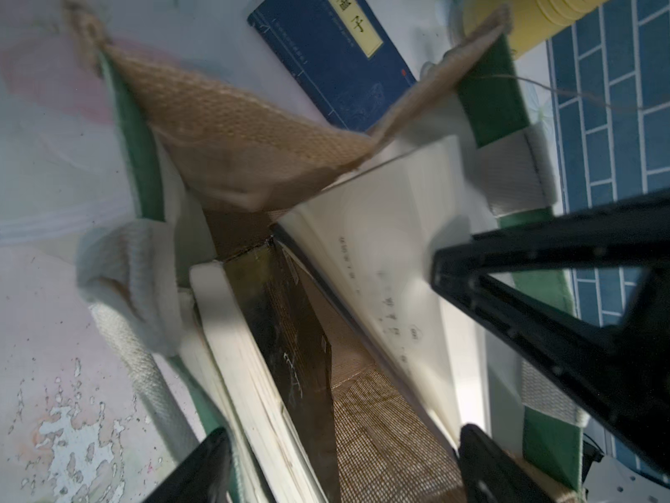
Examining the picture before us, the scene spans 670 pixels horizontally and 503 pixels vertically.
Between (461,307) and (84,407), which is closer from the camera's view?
(461,307)

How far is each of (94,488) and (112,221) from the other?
0.24 meters

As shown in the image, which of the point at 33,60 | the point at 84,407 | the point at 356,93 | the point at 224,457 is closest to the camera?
the point at 224,457

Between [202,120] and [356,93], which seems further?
[356,93]

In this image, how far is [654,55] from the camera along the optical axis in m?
0.43

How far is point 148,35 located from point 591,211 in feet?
1.18

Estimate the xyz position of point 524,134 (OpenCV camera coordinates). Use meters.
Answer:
(0.089, -0.051, 0.128)

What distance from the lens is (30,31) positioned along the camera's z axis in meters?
0.25

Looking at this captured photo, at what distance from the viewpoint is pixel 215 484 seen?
0.08m

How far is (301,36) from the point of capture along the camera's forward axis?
31.2 cm

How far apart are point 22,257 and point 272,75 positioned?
0.28m

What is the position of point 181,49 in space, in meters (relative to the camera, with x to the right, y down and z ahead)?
(-0.145, -0.180, 0.281)

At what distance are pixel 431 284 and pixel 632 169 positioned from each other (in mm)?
632

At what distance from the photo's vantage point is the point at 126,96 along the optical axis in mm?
77

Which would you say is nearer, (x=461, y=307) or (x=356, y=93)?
(x=461, y=307)

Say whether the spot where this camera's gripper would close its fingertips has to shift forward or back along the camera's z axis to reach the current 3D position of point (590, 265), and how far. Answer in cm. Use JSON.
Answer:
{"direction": "back", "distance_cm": 1.8}

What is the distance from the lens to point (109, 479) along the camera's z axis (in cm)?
27.7

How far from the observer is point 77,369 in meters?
0.27

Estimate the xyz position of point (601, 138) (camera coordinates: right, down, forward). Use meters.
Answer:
(0.501, -0.199, 0.509)

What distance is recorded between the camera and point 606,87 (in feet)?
1.61

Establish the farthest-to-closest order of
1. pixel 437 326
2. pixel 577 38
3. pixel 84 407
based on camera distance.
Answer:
1. pixel 577 38
2. pixel 84 407
3. pixel 437 326

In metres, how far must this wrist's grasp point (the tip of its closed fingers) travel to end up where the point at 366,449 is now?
0.17

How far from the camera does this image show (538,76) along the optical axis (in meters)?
0.49

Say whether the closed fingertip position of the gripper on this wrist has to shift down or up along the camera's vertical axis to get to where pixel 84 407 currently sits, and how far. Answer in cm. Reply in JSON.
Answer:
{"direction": "down", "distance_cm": 8.3}

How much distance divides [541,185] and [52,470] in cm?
43.7

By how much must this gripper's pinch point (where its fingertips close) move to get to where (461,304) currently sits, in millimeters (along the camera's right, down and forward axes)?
(40, -36, 3)

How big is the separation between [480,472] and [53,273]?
0.34 meters
